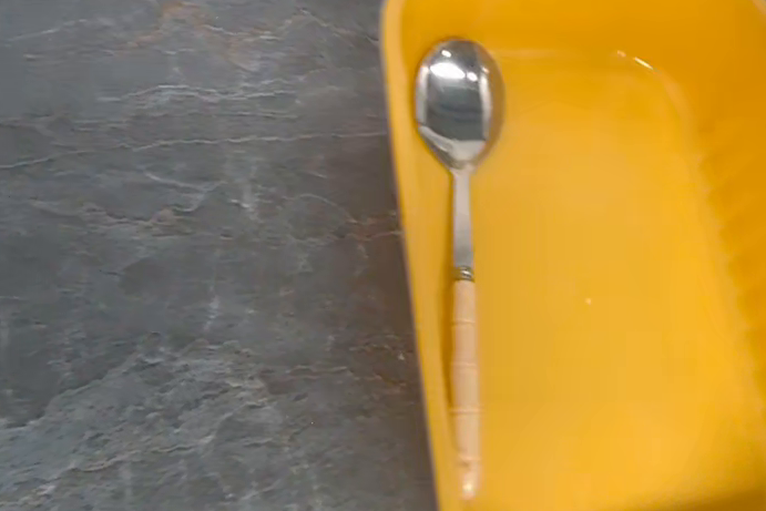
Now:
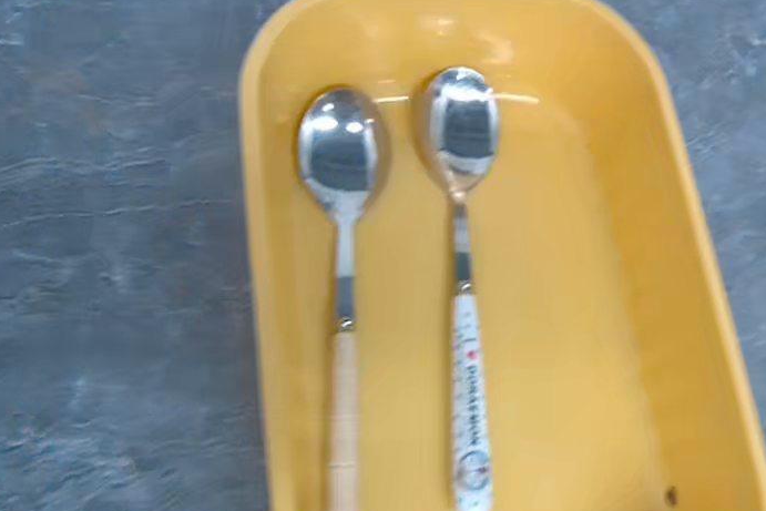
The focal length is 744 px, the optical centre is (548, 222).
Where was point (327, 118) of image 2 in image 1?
[445, 64]
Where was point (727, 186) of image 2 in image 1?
out of view
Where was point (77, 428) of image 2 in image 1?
[211, 349]
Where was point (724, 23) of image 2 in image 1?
out of view
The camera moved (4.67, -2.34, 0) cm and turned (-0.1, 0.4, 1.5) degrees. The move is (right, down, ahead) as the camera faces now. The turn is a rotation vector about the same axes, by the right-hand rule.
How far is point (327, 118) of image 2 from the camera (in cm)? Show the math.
Match in image 1: (445, 64)
Lens distortion: small, but non-square pixels can throw off triangulation
Depth ≈ 30.2 cm
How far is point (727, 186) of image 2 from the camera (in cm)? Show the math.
Match in image 1: out of view, so can't triangulate
Depth ≈ 38.5 cm
